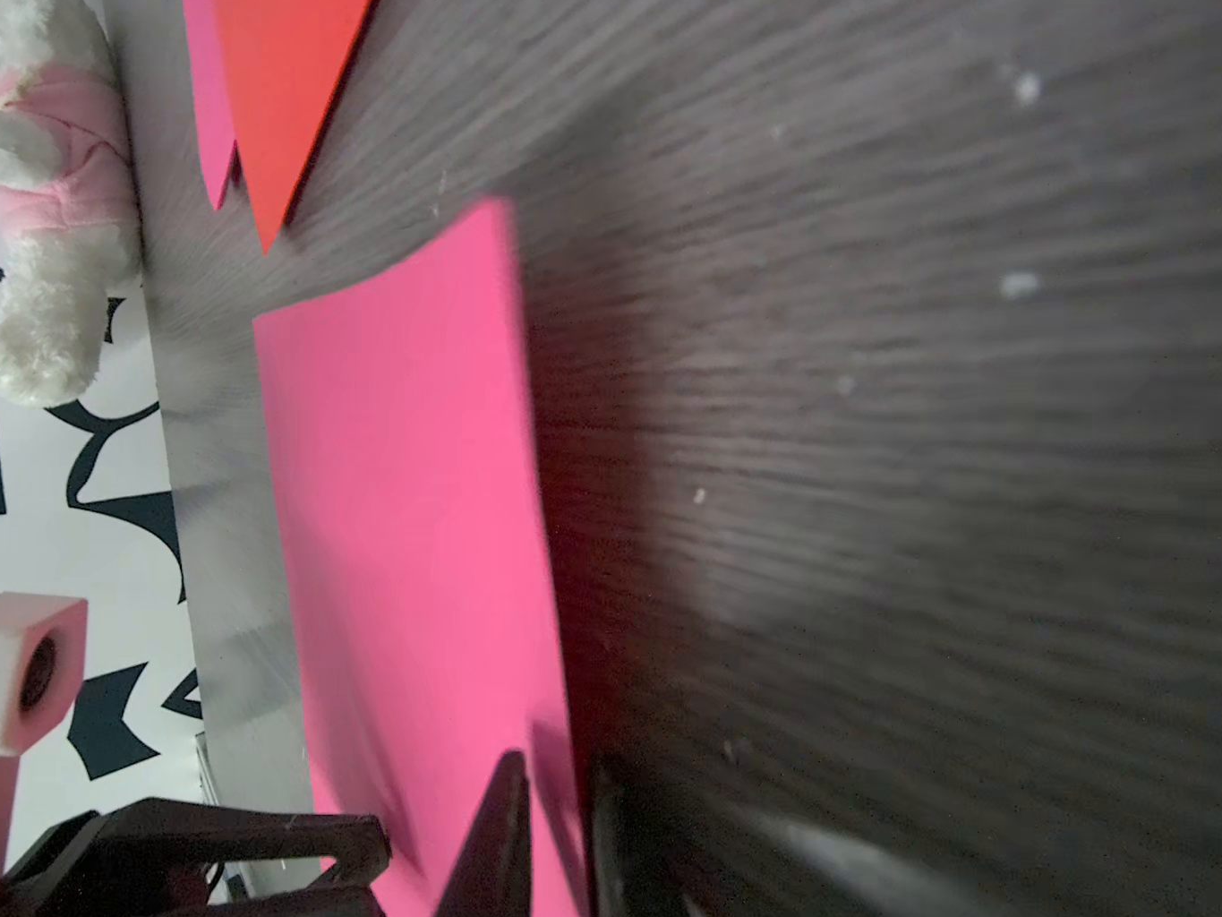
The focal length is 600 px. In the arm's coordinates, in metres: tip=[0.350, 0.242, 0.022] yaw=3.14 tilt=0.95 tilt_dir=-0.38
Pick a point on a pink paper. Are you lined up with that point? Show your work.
Pink paper: at (423, 530)
Going straight down, the gripper lands at: (579, 779)
Offset right in the image ~ -0.050 m
Offset up in the image ~ 0.026 m
Image right, in the arm's axes = (cos(yaw), sin(yaw)) = (cos(3.14), sin(3.14)) = (-1.000, 0.002)
Image up, in the arm's axes = (-sin(yaw), cos(yaw)) = (-0.002, -1.000)
Move = offset right * image right + offset up * image up = -0.050 * (-1.000, 0.002) + 0.026 * (-0.002, -1.000) = (0.050, -0.026) m
Target = tip + move = (0.350, 0.242) + (0.050, -0.026) = (0.400, 0.216) m
Length of the move = sqrt(0.050**2 + (-0.026)**2) = 0.056 m
Lined up (within 0.02 m)? 0.056 >= 0.02, so no
